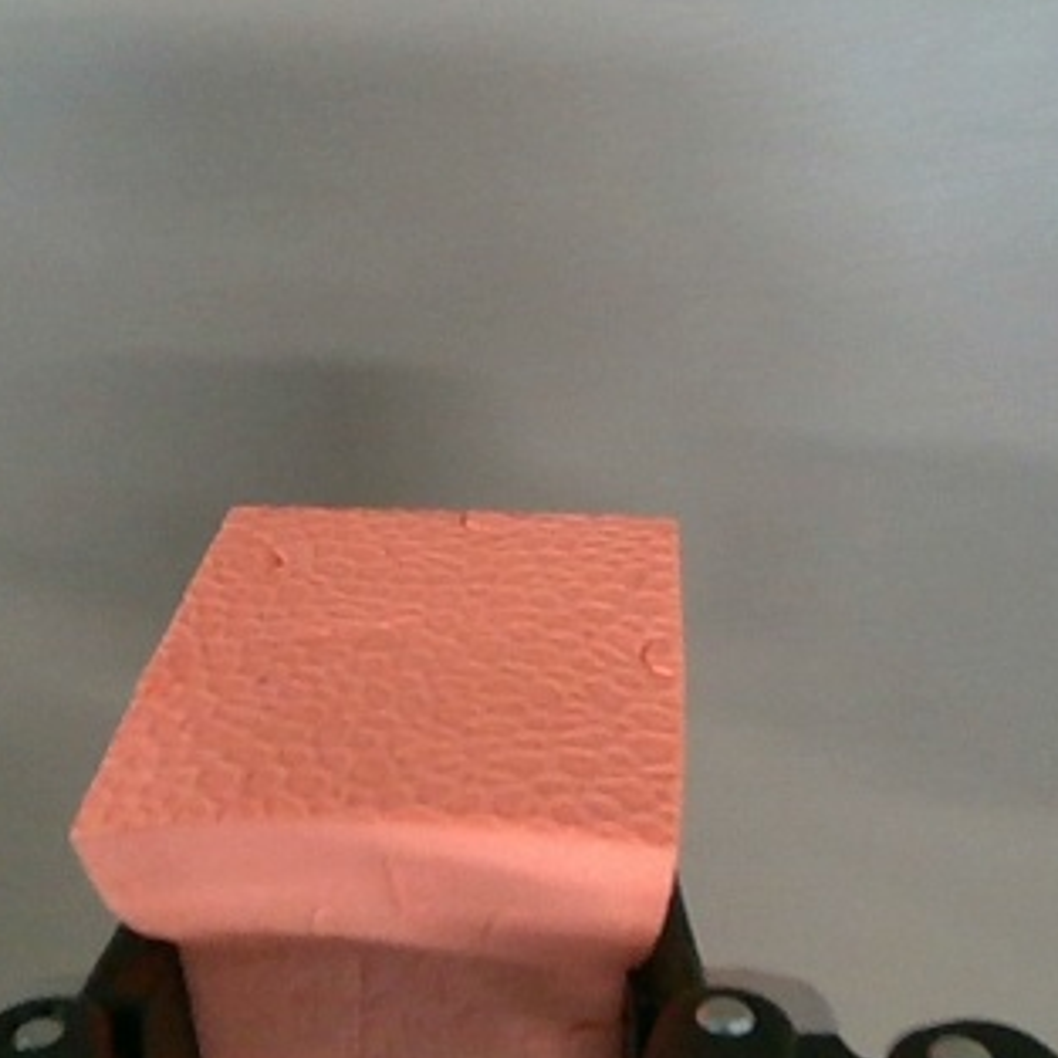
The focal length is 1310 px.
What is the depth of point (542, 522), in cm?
16.4
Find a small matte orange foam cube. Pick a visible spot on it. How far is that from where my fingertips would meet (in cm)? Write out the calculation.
Where the fingertips would meet: at (415, 904), depth ≈ 16.4 cm
Small matte orange foam cube: at (383, 792), depth ≈ 12.6 cm
Forward = object depth − fingertip depth = 12.6 − 16.4 = -3.8 cm
Right of the fingertips ≈ -0.1 cm
Down from the fingertips ≈ -2.5 cm
Total distance = √(forward² + right² + down²) = √((-3.8)² + (-0.1)² + (-2.5)²) = 4.5 cm
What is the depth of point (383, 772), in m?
0.128
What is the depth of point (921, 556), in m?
0.286
